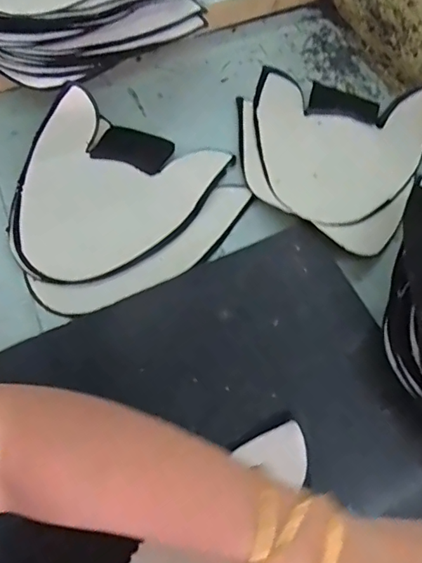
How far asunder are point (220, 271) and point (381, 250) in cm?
16.8

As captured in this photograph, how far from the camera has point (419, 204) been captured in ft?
1.484

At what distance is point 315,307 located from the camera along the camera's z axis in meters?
0.427

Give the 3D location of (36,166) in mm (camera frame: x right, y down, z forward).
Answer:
(-181, -120, 516)

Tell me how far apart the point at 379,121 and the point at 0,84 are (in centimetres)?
43.8

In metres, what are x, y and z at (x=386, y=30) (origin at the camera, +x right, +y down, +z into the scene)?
(0.213, -0.304, 0.579)

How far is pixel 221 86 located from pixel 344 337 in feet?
1.112

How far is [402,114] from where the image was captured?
0.548m

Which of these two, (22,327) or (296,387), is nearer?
(296,387)

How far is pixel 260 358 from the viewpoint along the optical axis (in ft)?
1.349

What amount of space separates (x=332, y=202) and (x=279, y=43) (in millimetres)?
253

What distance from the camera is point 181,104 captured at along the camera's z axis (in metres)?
0.575

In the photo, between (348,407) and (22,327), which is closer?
(348,407)

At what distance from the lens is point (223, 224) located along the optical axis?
49.3 centimetres

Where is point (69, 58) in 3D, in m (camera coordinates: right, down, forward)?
(-0.146, -0.230, 0.501)

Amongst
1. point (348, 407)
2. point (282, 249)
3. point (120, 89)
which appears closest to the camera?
point (348, 407)

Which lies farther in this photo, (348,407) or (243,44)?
(243,44)

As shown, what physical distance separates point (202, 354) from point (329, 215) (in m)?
0.202

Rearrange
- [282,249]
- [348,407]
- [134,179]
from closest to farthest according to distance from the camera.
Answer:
1. [348,407]
2. [282,249]
3. [134,179]

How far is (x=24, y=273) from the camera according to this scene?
471 mm

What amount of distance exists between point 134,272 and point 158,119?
0.657ft

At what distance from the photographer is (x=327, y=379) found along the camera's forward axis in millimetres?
404

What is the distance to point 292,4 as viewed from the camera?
63.2 centimetres
